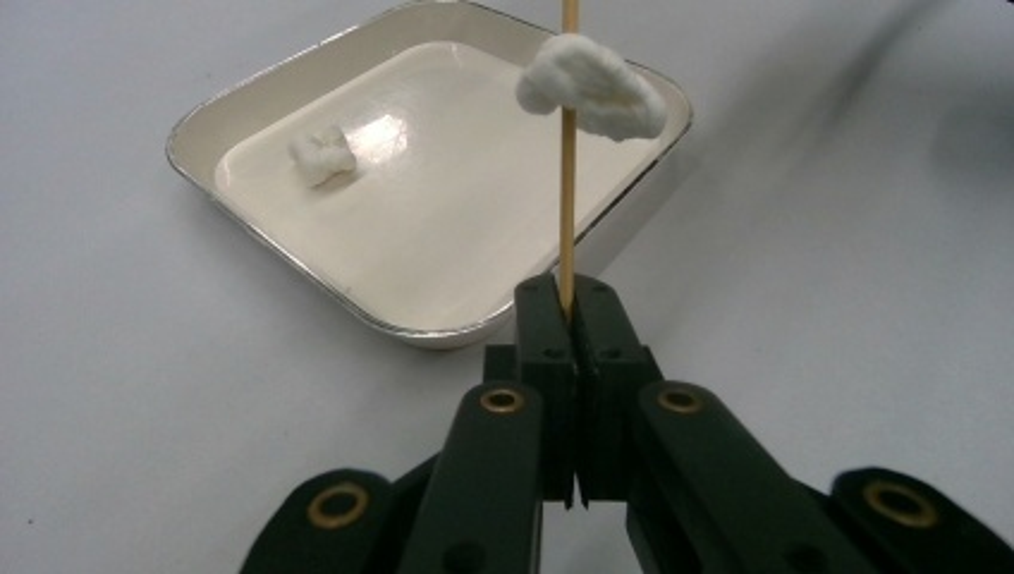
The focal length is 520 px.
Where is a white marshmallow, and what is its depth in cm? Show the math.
Pixel: (319, 149)
Opposite edges: (297, 165), (348, 143)
Size in the image = √((348 − 297)² + (165 − 143)²) = 56 px
Real size ≈ 2.0 cm
Depth = focal length × real size / size in the image = 520 × 2.0 / 56 = 18.6 cm
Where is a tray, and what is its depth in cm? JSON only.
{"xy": [419, 233], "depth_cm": 17.5}
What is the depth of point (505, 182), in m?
0.190
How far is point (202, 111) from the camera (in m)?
0.191
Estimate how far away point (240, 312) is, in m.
0.158
